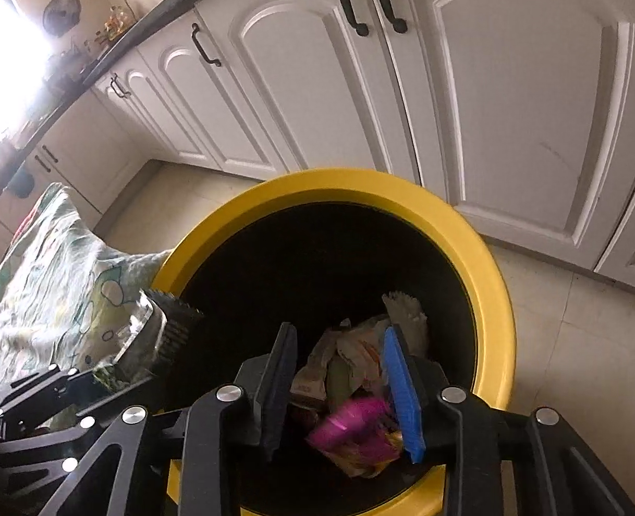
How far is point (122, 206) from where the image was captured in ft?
5.252

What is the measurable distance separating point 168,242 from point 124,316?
1142 millimetres

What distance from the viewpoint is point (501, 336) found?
5.53 inches

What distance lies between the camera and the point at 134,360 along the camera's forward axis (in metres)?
0.153

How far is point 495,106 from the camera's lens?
0.359m

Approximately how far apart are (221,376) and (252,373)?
23.2 cm

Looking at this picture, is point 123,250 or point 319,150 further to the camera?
point 123,250

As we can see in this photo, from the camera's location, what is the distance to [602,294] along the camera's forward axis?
1.645ft

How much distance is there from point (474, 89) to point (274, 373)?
1.452 feet

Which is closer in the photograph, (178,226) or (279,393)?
(279,393)

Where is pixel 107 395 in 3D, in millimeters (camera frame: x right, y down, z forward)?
(-126, 81, 146)

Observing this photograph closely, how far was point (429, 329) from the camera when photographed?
10.93 inches

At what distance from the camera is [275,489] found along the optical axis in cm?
18.8

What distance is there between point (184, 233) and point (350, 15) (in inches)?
42.51

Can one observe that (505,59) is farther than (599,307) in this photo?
No

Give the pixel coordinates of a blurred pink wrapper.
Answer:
(354, 428)

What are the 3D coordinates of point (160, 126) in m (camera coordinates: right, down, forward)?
(-0.666, -0.541, 1.144)

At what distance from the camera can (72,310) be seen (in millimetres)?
223

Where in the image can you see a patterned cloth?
(56, 288)
